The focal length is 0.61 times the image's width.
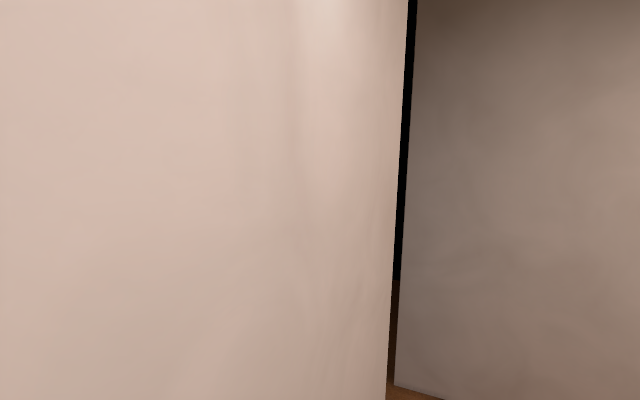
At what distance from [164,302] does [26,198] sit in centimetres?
16.3

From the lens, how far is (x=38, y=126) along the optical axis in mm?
260

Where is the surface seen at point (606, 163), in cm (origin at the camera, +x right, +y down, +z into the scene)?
(130.3, -16.6, 180.1)

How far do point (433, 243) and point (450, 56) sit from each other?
980 millimetres

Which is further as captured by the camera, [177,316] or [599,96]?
[599,96]

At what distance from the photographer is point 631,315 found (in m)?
1.87

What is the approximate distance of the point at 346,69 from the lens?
762 mm

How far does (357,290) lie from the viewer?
0.98 m

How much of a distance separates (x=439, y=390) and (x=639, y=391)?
96.2 cm

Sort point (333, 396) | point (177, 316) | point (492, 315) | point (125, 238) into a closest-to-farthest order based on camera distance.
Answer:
point (125, 238)
point (177, 316)
point (333, 396)
point (492, 315)

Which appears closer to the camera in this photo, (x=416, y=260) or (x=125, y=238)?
(x=125, y=238)

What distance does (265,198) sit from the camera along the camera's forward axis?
533 millimetres

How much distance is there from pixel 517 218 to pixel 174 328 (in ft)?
6.44

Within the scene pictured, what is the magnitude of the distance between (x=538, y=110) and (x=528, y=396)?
1510 mm

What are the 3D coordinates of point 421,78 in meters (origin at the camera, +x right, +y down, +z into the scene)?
(0.526, -0.630, 2.052)

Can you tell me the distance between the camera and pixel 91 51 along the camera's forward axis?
288 mm

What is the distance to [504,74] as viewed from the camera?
1.90 metres

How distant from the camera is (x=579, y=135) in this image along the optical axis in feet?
5.98

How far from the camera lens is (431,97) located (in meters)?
2.05

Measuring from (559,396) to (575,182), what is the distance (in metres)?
1.13

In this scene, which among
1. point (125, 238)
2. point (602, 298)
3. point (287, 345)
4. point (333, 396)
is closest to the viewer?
point (125, 238)

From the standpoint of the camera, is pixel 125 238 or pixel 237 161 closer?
pixel 125 238

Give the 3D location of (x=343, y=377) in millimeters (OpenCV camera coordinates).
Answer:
(56, 424, 946)
